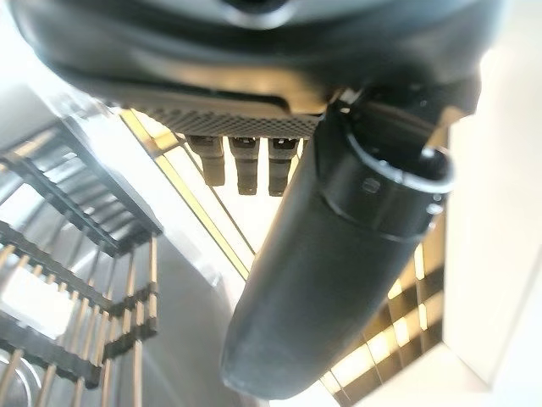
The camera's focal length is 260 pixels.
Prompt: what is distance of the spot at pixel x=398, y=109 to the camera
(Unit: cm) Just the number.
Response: 5.5

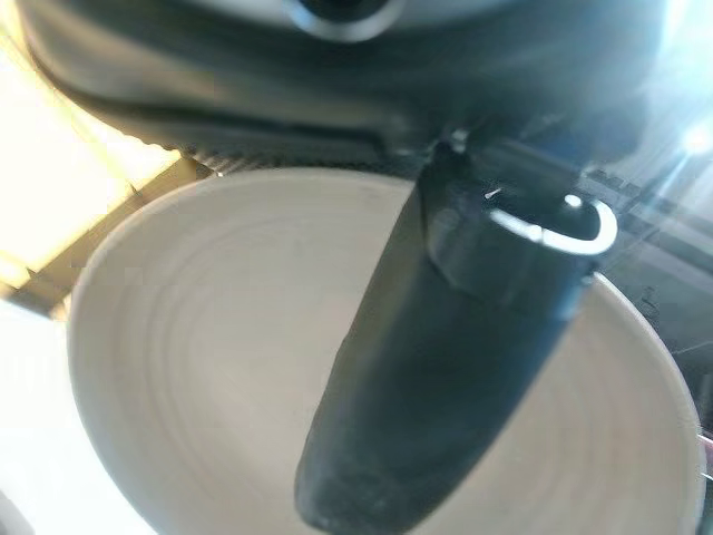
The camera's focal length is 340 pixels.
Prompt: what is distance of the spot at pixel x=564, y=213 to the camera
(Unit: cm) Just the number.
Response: 5.0

